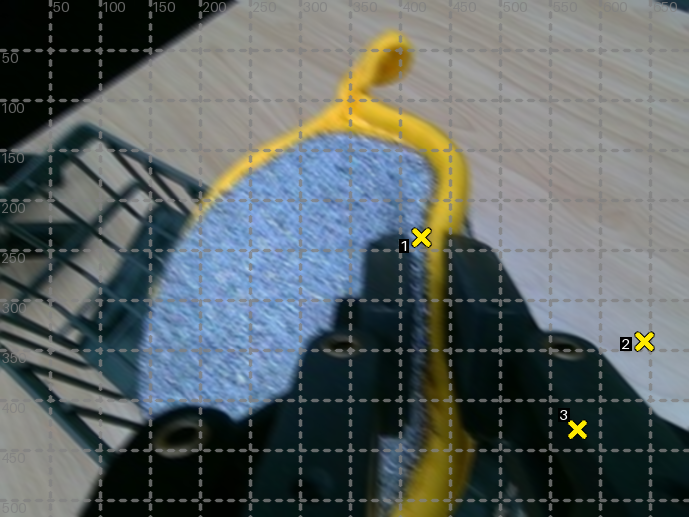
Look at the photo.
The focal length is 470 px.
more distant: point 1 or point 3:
Point 1.
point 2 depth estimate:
0.21 m.
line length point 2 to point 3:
0.20 m.
